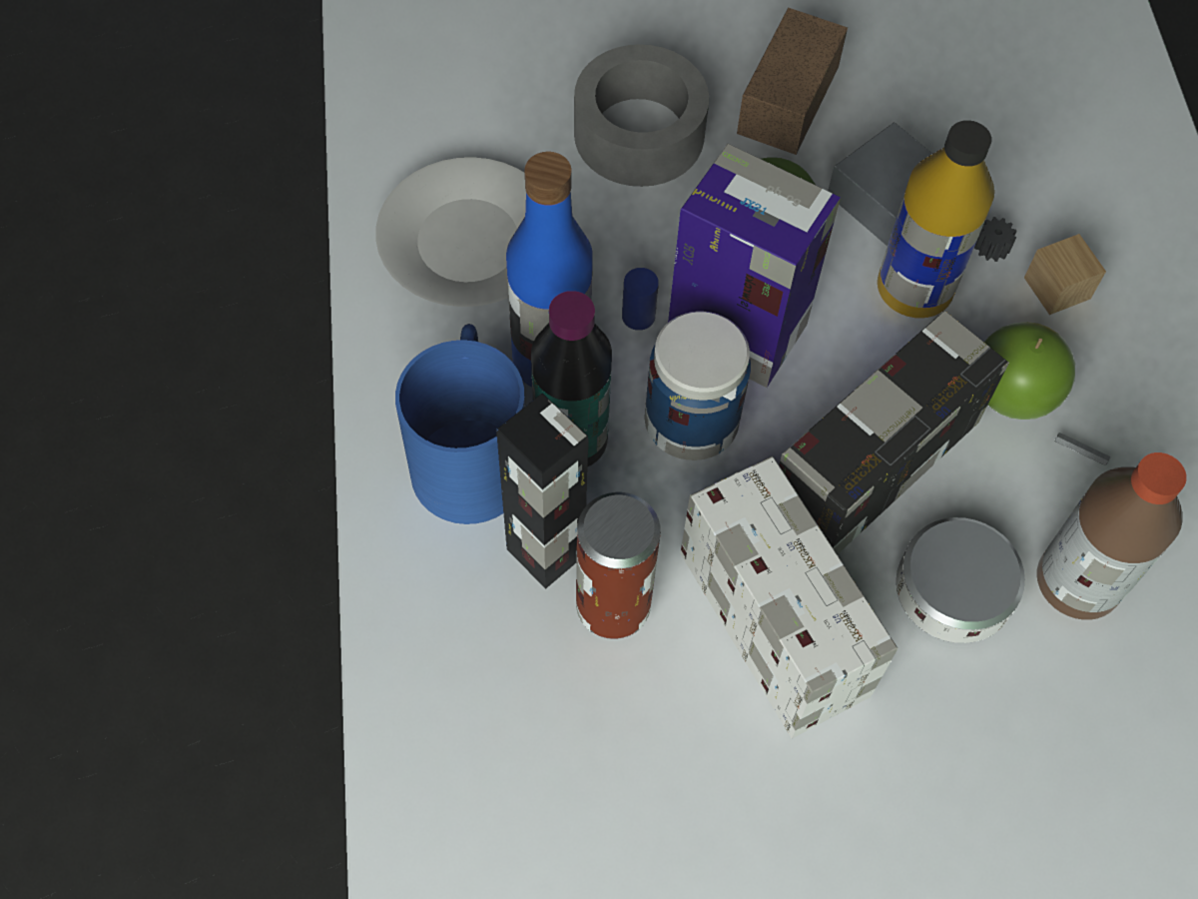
### Is the camera more than 500 mm away from the can seen at (616, 563)?
Yes

### the depth at the cylinder seen at (639, 299)?
Maybe 1136 mm.

### Please report the distance between the lens and the bottle seen at (544, 255).
Depth: 1006 mm.

### Compute the norm of the vector from the cylinder seen at (639, 299) to the box seen at (893, 428).
Looks like 223 mm.

